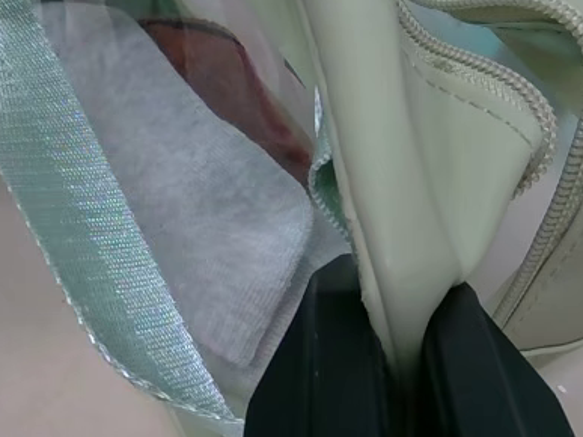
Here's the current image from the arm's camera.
> Roughly how far is point <318, 67> from point <205, 201> in the actual scene, in millimeters? Digits only.
145
> Give an estimate of the distance between point <549, 146> and point <567, 428>. Answer in millimeters. Digits only.
48
> Determine whether point <567, 428> or point <549, 146> is closer to the camera.
point <567, 428>
> Tell me which of point <38, 55> and point <318, 67> sits nearer to the lens.
point <318, 67>
> For this image, determine the depth of point <440, 241>. Answer in millimeters. Digits only.
73
> Ranking point <205, 201> and point <552, 428> by distance from the camera, which comes out farther?
point <205, 201>
